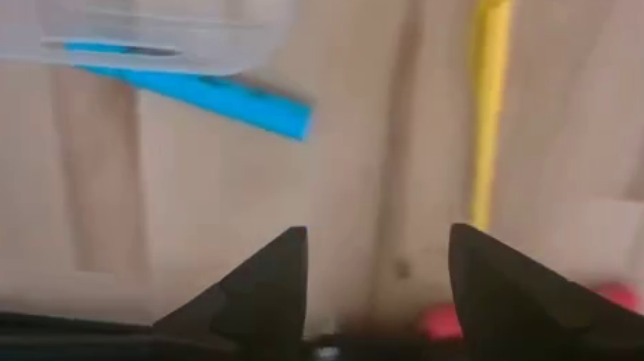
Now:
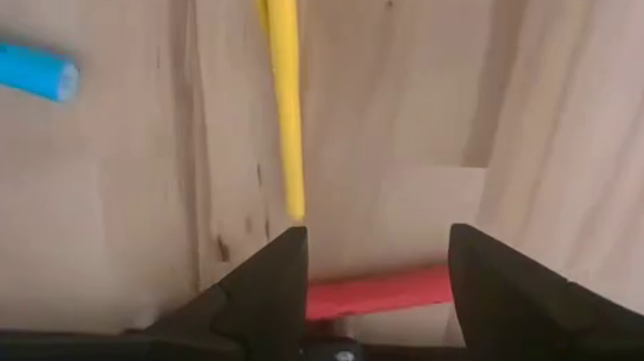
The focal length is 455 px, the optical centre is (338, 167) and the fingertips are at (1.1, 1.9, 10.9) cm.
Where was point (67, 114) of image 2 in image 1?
[302, 151]
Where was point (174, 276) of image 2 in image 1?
[355, 290]
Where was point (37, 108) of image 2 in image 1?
[279, 145]
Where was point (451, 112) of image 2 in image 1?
[620, 152]
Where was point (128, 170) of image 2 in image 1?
[335, 199]
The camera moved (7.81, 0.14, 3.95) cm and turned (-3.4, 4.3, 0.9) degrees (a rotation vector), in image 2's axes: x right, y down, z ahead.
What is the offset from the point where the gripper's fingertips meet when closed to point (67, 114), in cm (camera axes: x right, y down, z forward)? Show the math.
Same point in image 1: (302, 151)
Lens distortion: small
With the camera's turn undone = (302, 151) rotated by (3.4, -4.3, -0.9) degrees = (267, 124)
Parallax in x = 267 - 67 = 200 px
Pixels from centre = 267 - 338 = -71 px
Depth = (focal length · move right - pixels from centre · move ahead) / parallax = (455 · 7.81 - (-71) · 3.95) / 200 = (3553.55 - (-280.45)) / 200 = 3834 / 200 = 19.2 cm
Right of the camera = (x - centre x) · depth / focal length = (67 - 338) · 19.2 / 455 = -11.4 cm
Down from the camera = (y - centre y) · depth / focal length = (114 - 167) · 19.2 / 455 = -2.2 cm
From the fingertips = (right, down, depth) - fingertips = (-11.4, -2.2, 19.2) - (1.1, 1.9, 10.9) = (-12.5, -4.1, 8.3) cm
Would closing now pinch that exact spot? no
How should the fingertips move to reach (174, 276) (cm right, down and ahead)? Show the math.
Same point in image 1: (355, 290)
Lens distortion: small
With the camera's turn undone = (355, 290) rotated by (3.4, -4.3, -0.9) degrees = (323, 261)
Parallax in x = 323 - 174 = 149 px
Pixels from centre = 323 - 338 = -15 px
Depth = (focal length · move right - pixels from centre · move ahead) / parallax = (455 · 7.81 - (-15) · 3.95) / 149 = (3553.55 - (-59.25)) / 149 = 3612.8 / 149 = 24.2 cm
Right of the camera = (x - centre x) · depth / focal length = (174 - 338) · 24.2 / 455 = -8.7 cm
Down from the camera = (y - centre y) · depth / focal length = (276 - 167) · 24.2 / 455 = 5.8 cm
From the fingertips = (right, down, depth) - fingertips = (-8.7, 5.8, 24.2) - (1.1, 1.9, 10.9) = (-9.8, 3.9, 13.3) cm
Would closing now pinch that exact spot? no
